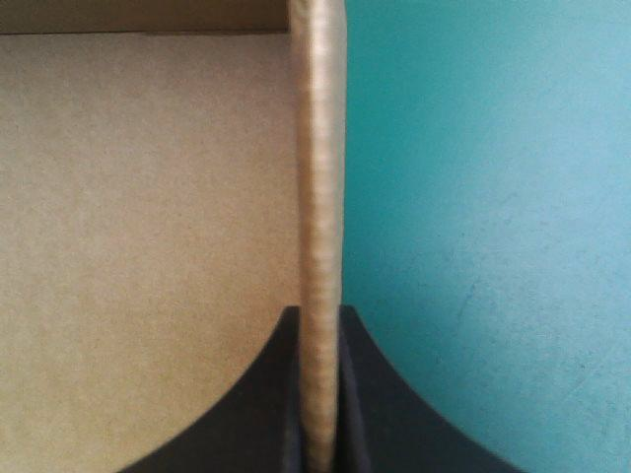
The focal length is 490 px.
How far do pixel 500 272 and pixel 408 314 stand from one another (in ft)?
0.231

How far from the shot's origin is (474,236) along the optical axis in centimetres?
35.3

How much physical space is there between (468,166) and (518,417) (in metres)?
0.176

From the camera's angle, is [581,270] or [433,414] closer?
[433,414]

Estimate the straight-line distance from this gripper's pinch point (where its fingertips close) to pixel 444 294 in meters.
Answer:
0.246

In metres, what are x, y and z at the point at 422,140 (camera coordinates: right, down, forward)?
(0.087, -0.059, 0.391)

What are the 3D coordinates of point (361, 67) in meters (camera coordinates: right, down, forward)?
(0.042, -0.130, 0.434)

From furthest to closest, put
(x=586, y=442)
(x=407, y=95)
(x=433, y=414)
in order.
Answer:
1. (x=407, y=95)
2. (x=586, y=442)
3. (x=433, y=414)

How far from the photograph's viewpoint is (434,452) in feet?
0.209

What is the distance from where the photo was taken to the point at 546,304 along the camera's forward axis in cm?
32.4

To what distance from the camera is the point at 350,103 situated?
426mm

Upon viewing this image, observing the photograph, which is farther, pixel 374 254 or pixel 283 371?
pixel 374 254

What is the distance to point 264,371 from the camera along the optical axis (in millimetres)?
88

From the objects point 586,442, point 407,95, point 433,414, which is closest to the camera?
point 433,414

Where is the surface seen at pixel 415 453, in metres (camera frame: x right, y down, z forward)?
(0.013, 0.031, 0.063)

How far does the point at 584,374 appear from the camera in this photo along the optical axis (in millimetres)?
305

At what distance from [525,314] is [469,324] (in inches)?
1.42

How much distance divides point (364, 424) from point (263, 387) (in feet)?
0.061

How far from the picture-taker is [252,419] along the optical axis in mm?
72

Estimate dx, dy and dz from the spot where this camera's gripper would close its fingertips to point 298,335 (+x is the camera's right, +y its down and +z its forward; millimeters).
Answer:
(-5, -7, -22)

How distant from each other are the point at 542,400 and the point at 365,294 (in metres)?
0.133

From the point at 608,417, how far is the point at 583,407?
14 mm

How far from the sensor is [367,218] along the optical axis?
1.270 feet

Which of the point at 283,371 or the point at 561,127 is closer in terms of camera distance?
the point at 283,371

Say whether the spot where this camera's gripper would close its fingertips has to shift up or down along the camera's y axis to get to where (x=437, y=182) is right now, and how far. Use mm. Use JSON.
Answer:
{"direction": "up", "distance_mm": 56}

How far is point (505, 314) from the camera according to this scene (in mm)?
331

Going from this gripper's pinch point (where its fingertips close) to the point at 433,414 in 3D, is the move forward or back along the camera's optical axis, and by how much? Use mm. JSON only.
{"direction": "back", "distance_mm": 47}
